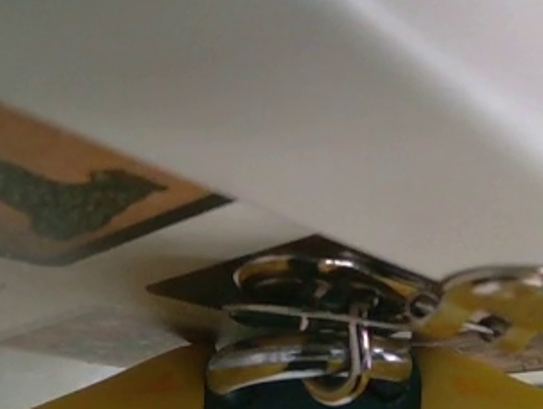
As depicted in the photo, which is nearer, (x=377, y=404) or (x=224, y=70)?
(x=224, y=70)

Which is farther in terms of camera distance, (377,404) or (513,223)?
(377,404)

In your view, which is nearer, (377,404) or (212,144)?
(212,144)

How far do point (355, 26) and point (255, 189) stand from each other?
19 mm

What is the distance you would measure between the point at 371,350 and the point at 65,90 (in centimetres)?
4.7

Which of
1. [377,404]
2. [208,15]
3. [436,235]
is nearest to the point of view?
[208,15]

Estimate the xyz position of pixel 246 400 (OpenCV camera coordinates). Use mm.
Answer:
(-3, 22, 81)

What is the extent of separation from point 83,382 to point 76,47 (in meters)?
0.10

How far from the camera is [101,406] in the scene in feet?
0.25

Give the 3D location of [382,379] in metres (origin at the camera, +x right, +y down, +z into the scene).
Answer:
(0.013, 0.020, 0.082)

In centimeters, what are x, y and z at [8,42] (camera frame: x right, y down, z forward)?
(-1.5, -0.9, 3.9)

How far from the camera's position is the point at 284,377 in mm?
78

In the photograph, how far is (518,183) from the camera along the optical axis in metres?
0.05

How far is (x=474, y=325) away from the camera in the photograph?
79 millimetres

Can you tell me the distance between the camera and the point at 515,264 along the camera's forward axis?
0.06 meters

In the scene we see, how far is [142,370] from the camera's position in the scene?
86 millimetres

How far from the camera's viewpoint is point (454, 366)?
3.36 inches

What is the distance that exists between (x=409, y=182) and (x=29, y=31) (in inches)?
1.06

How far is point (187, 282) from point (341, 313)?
17mm

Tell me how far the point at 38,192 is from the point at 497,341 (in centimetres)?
5.7

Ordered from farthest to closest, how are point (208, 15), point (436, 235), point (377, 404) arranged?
1. point (377, 404)
2. point (436, 235)
3. point (208, 15)

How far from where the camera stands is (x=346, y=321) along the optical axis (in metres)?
0.07

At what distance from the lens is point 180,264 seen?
73 millimetres
